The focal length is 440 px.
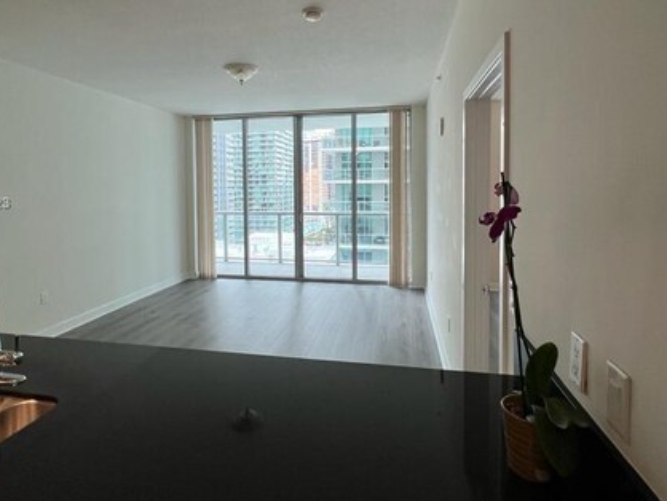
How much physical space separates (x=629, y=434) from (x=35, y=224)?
15.0 feet

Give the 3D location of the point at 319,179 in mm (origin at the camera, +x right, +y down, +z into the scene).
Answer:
(-221, -1119, 6629)

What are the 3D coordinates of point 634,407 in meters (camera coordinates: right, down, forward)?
(0.52, 0.27, 0.82)

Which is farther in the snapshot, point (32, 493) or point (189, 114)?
point (189, 114)

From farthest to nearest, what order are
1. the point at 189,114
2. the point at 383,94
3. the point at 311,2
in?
the point at 189,114 → the point at 383,94 → the point at 311,2

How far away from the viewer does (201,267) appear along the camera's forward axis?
6910mm

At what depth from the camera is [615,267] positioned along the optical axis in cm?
85

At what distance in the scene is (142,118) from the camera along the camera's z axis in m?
5.51

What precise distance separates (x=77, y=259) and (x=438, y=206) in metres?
3.78

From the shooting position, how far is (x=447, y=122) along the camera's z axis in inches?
130

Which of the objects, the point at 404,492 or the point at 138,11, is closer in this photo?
the point at 404,492

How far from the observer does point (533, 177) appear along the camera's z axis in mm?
1275

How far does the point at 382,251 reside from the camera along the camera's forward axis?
264 inches

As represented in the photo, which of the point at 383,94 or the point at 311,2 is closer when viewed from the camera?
the point at 311,2

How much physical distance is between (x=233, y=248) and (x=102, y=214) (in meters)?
2.46

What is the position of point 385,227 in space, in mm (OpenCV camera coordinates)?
(764, -382, 6610)

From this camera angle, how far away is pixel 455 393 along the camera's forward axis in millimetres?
1281

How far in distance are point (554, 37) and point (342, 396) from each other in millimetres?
1081

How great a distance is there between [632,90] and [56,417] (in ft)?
4.72

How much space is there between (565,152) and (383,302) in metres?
4.65

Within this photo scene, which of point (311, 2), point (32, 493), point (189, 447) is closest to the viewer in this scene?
point (32, 493)

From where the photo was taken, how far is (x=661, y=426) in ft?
2.43

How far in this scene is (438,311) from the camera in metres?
4.38
